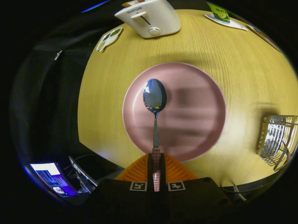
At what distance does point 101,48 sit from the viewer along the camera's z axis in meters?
0.351

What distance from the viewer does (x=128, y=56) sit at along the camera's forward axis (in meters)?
0.269

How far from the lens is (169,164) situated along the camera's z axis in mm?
103

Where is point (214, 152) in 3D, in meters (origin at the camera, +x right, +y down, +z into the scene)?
(0.127, 0.090, 0.154)

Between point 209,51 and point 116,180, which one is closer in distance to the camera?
point 116,180

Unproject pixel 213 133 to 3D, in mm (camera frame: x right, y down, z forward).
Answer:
(110, 42, 146)

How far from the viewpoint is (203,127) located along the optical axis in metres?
0.162

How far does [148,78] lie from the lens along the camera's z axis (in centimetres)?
21.2

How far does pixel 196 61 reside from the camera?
0.577ft

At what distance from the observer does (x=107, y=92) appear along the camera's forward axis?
0.299m

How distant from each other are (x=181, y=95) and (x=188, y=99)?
0.052ft

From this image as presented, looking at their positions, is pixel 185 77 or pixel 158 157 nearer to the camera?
pixel 158 157

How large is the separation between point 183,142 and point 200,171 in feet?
0.306

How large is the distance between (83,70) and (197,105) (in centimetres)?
93.8

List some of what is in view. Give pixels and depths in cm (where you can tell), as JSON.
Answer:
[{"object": "lit screen", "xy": [51, 179]}, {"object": "green packet", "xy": [218, 14]}, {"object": "small white tray", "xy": [109, 39]}, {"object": "round wooden desk", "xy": [235, 75], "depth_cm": 13.4}, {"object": "white toaster", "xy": [150, 17]}]

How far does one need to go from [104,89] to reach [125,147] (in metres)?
0.219

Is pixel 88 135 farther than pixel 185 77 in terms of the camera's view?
Yes

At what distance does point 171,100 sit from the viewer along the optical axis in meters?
0.197
